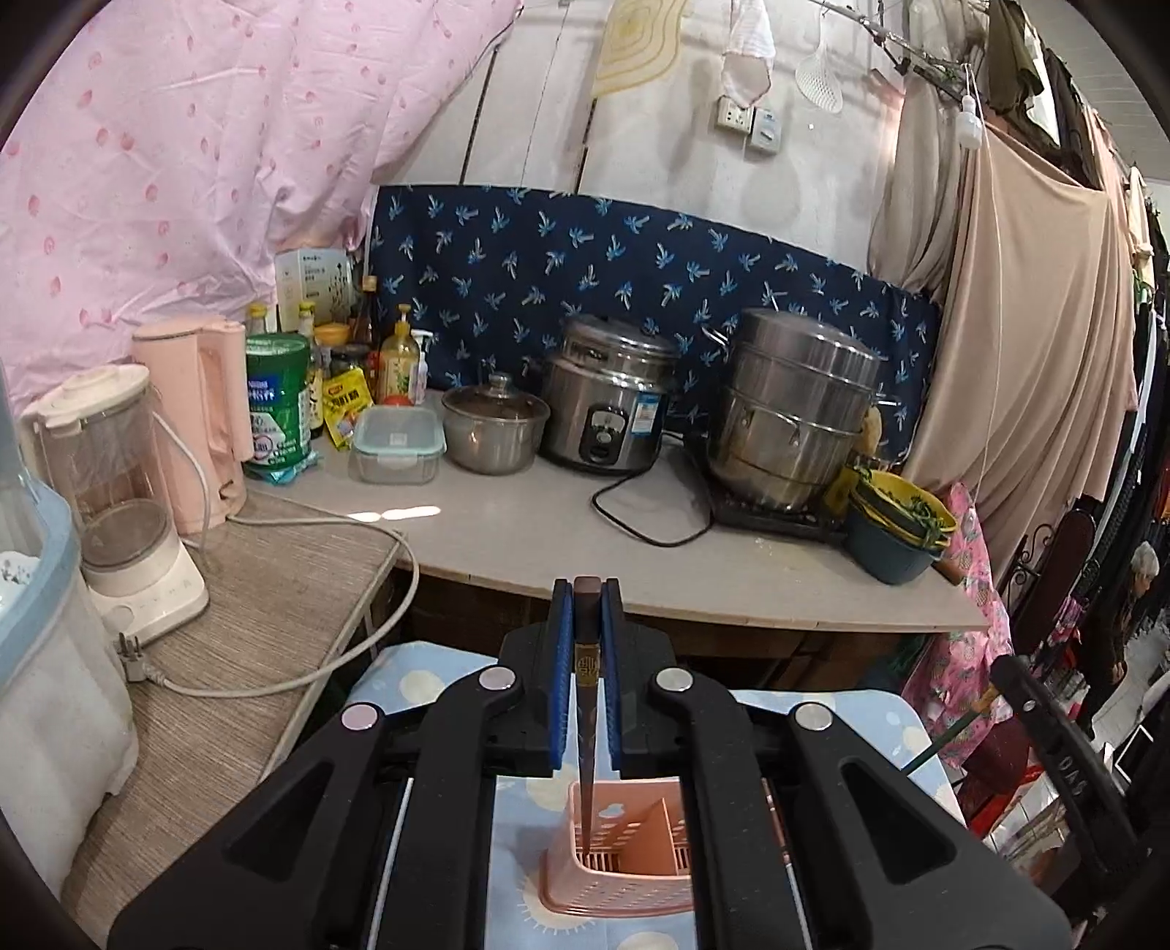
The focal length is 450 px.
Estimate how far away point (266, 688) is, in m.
0.263
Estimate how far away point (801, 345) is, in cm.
62.1
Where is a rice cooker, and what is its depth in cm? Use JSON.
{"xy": [607, 390], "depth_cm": 73.9}
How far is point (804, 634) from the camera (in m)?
0.722
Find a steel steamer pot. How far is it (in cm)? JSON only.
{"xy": [798, 384], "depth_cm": 63.9}
